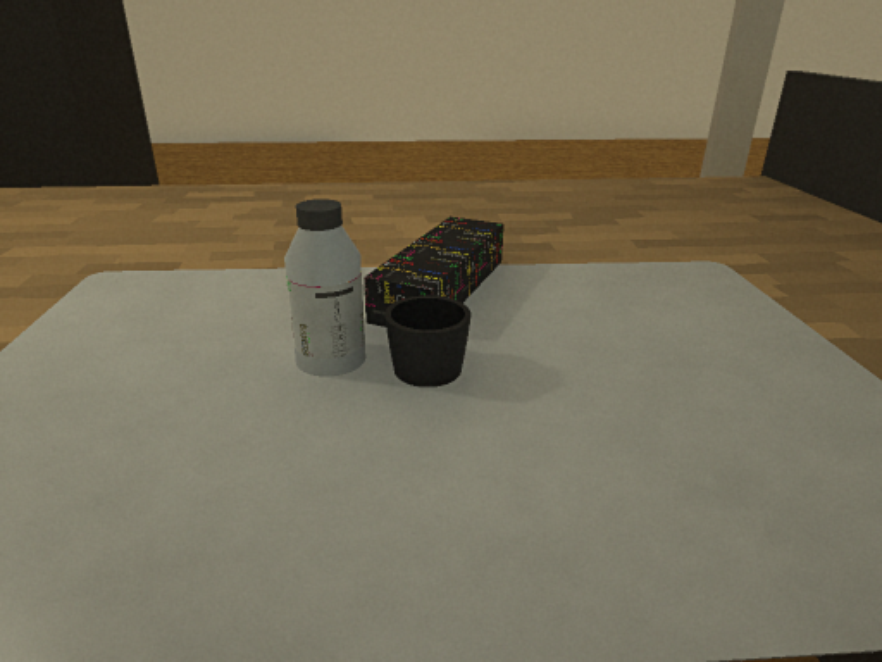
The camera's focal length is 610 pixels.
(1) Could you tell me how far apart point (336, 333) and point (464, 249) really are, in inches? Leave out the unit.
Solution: 7
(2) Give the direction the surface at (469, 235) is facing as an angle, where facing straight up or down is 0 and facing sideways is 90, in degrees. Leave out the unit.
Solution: 0
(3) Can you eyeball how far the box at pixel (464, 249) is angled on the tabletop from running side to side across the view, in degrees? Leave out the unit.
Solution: 67
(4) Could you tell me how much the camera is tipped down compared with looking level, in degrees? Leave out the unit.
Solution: 27
